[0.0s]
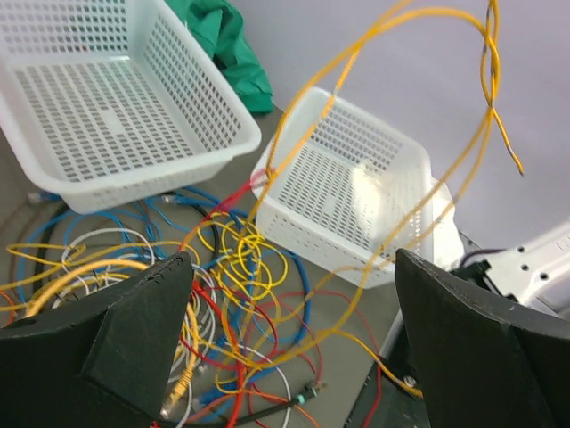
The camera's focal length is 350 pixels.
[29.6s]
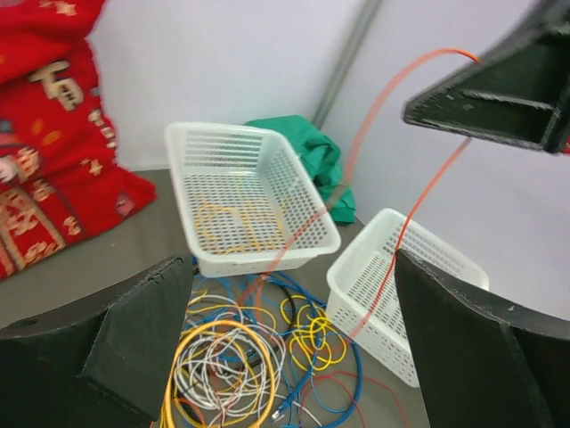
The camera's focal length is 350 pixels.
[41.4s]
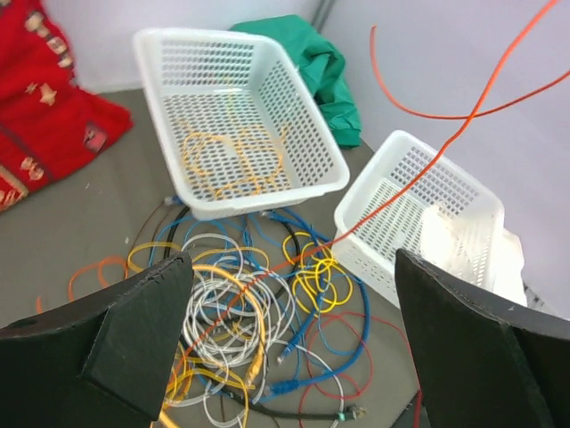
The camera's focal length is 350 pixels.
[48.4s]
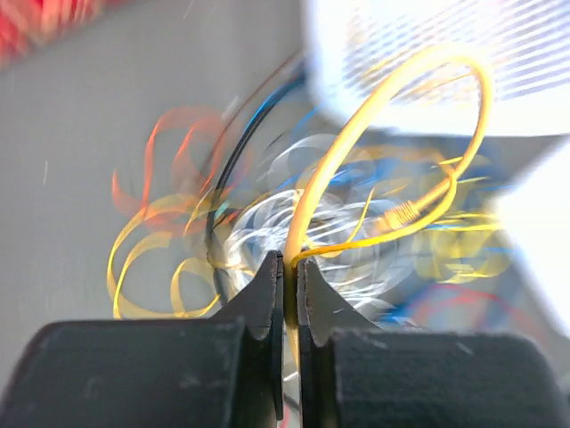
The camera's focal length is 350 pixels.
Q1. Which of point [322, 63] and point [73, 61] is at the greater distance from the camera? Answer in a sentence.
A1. It's point [73, 61].

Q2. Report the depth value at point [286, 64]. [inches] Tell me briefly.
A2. Somewhere near 13.8 inches.

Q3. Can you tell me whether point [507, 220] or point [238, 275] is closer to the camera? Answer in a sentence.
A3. Point [238, 275] is the nearer one.

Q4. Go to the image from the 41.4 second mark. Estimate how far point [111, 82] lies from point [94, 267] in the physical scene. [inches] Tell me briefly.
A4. Estimated: 15.3 inches.

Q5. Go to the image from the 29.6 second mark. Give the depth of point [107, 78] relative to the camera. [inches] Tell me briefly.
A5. Roughly 24.7 inches.

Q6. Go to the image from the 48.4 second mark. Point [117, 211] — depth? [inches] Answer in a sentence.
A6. Point [117, 211] sits about 12.0 inches away.

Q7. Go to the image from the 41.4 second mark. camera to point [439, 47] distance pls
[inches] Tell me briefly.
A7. About 27.5 inches.

